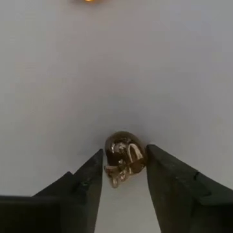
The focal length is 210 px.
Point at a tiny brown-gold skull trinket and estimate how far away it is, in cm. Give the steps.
Pixel: (123, 150)
Endpoints: (109, 137), (132, 174)
Span in the image = sqrt((132 - 109)^2 + (174 - 137)^2) = 44 px
Real span: about 2.0 cm
Depth = focal length * real span / span in the image = 210 * 2.0 / 44 = 9.5 cm
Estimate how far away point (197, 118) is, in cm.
10.6
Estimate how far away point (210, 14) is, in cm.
10.0
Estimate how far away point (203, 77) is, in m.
0.104
